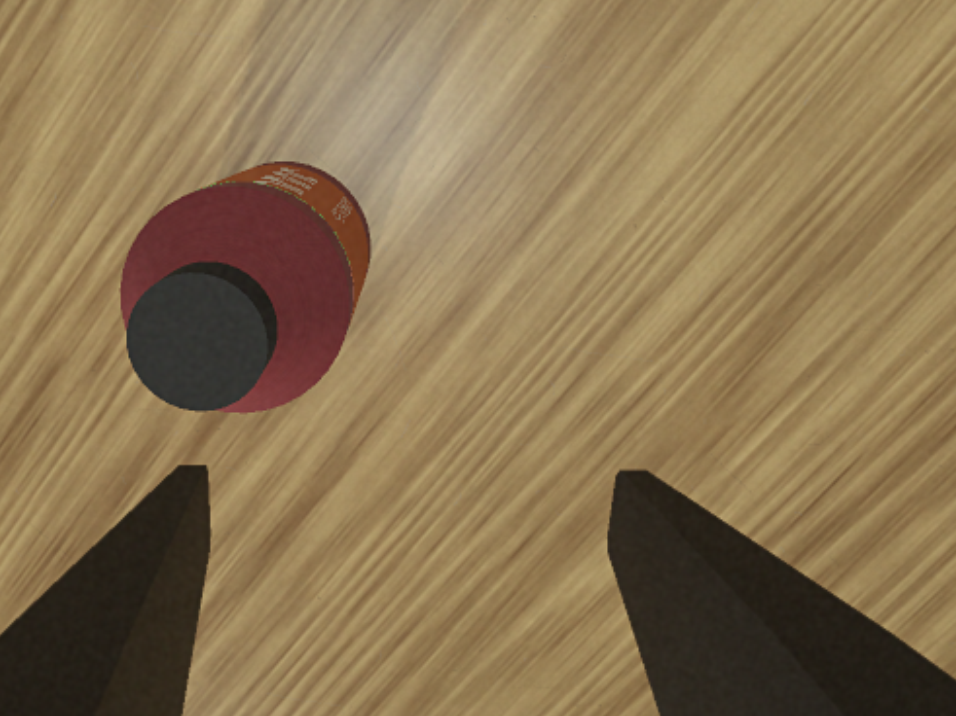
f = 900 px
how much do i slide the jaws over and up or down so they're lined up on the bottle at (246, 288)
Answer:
Left: 2.9 centimeters / up: 0.4 centimeters.
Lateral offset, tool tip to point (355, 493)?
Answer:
Left: 0.5 centimeters.
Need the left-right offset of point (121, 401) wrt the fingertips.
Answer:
Left: 8.9 centimeters.
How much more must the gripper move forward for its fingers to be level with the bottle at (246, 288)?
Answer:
7.5 centimeters.
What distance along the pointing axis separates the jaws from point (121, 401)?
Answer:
19.0 centimeters.
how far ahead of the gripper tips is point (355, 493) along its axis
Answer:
17.8 centimeters.
